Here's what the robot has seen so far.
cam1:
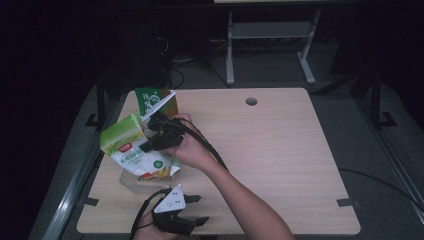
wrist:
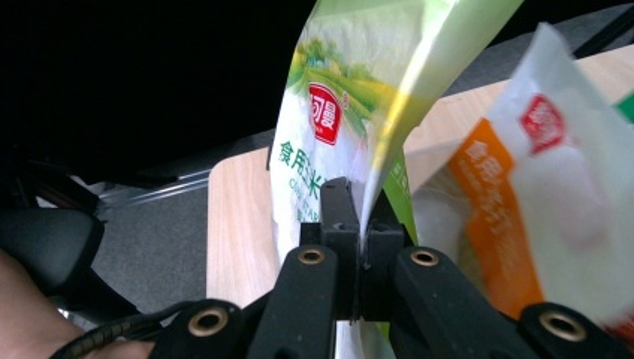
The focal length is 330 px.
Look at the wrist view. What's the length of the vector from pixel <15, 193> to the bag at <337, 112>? ~126.0 centimetres
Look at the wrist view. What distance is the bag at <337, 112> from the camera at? ~12.8 centimetres
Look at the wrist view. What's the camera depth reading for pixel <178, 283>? ~100.9 centimetres
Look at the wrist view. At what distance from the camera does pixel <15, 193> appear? ~98.2 centimetres
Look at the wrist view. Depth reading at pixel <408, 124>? ~7.9 centimetres
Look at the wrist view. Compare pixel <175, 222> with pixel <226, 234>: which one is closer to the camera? Pixel <226, 234>
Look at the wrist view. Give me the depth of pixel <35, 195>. ~104.1 centimetres
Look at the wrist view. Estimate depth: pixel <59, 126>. ~90.1 centimetres
